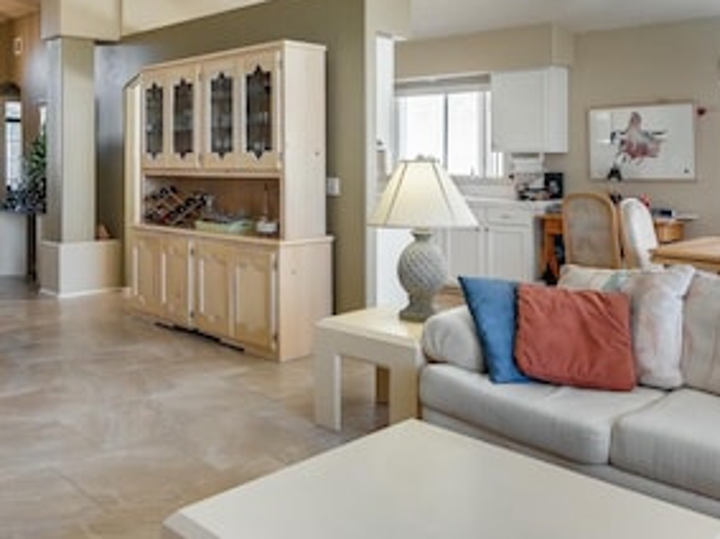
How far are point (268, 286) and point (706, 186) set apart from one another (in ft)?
12.8

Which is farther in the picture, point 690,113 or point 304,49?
point 690,113

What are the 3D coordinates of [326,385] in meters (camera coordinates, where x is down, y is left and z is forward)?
(0.51, 0.17, 3.43)

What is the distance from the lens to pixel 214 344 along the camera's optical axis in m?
4.94

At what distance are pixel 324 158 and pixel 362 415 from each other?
176cm

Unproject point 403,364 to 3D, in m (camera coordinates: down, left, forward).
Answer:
(0.37, -0.16, 3.07)

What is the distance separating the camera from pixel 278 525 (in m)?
1.79

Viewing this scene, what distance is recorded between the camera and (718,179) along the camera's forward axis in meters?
6.12

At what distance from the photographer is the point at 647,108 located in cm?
630

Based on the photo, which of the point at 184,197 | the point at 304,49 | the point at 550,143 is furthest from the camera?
the point at 550,143

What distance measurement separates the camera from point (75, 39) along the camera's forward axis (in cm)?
607

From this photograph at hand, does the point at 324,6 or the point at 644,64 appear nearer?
the point at 324,6

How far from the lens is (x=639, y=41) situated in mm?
6320

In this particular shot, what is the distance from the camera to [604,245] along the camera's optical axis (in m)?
4.77

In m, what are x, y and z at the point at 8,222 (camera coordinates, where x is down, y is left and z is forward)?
(-0.55, 4.02, 7.74)

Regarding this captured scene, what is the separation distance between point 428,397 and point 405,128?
508cm

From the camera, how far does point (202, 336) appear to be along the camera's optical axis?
16.8 ft

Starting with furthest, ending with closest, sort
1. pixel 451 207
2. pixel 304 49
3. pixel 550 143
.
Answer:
pixel 550 143, pixel 304 49, pixel 451 207

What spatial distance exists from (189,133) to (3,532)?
3183 millimetres

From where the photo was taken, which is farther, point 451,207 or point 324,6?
point 324,6

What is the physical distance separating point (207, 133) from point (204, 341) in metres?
1.46

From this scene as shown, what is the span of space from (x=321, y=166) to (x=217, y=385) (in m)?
1.54

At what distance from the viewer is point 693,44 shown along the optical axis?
6.10 meters
